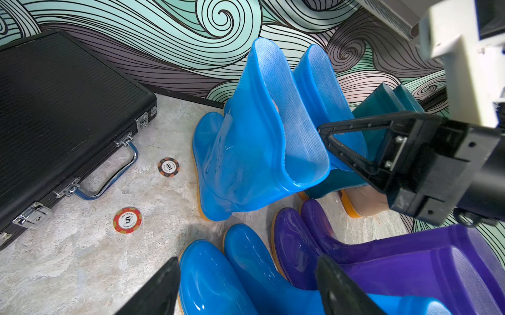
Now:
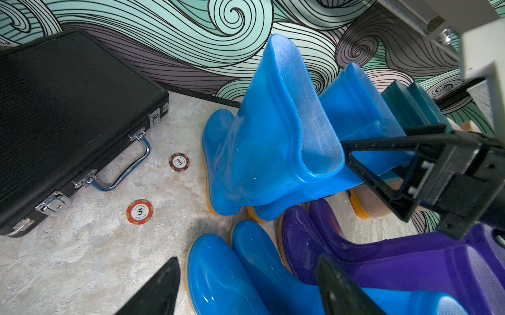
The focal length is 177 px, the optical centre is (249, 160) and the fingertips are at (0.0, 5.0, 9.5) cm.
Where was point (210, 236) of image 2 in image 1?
[201, 243]
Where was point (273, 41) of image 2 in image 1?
[257, 45]
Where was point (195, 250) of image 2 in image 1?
[186, 257]
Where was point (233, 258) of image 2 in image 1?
[225, 264]
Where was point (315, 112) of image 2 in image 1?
[300, 118]
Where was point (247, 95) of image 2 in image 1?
[235, 101]
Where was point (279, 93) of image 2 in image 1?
[262, 99]
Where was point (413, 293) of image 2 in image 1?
[402, 298]
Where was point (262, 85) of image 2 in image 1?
[246, 90]
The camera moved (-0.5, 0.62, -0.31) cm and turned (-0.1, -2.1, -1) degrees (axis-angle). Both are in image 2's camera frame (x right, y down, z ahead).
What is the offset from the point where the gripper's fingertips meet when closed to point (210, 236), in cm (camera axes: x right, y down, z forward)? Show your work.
Same point in image 1: (201, 243)
Lens distortion: small
With the camera's turn undone = (201, 243) rotated by (0.1, 2.1, 1) degrees = (207, 241)
Parallax in y = 241 - 236 = 5 px, too small to triangulate
Depth by eye ≈ 29.6 cm
Right of the camera ≈ -6.5 cm
Down from the camera ≈ 11.9 cm
Offset = (right, down, depth) - fingertips = (-6.5, 11.9, 29.6) - (0.0, 5.0, 9.5) = (-6.5, 6.9, 20.1) cm
If I closed now, would that point be between the fingertips? no
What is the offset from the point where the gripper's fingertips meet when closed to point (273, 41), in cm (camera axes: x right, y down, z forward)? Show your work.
Same point in image 1: (257, 45)
Lens distortion: small
With the camera's turn undone = (257, 45) rotated by (0.1, 2.1, 1) degrees = (266, 44)
Parallax in x = 266 - 273 = -7 px, too small to triangulate
Depth by eye ≈ 18.6 cm
Right of the camera ≈ 2.5 cm
Down from the camera ≈ -11.7 cm
Offset = (right, down, depth) - fingertips = (2.5, -11.7, 18.6) - (0.0, 5.0, 9.5) = (2.5, -16.7, 9.1) cm
If I closed now, would that point be between the fingertips? no
